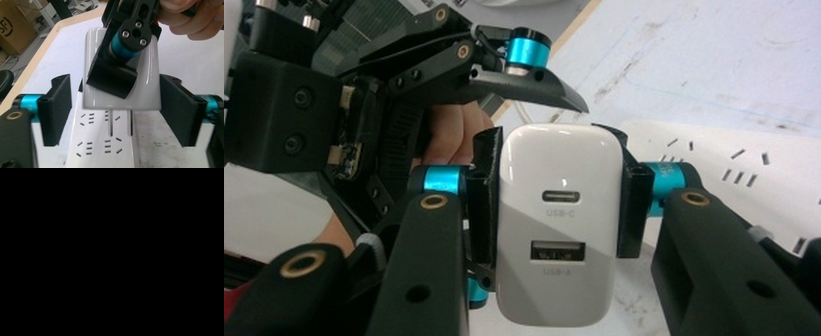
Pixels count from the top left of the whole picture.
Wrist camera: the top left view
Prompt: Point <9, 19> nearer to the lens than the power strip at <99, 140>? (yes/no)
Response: no

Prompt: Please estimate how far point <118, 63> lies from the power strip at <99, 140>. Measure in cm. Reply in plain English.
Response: The distance separating point <118, 63> and the power strip at <99, 140> is roughly 13.6cm.

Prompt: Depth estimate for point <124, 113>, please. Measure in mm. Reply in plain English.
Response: The camera is separated from point <124, 113> by 205mm.

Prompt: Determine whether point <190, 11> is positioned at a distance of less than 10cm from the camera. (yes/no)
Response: no

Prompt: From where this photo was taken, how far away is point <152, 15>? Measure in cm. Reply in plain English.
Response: From the viewpoint of this photo, point <152, 15> is 11.2cm away.

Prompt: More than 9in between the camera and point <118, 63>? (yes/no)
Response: no

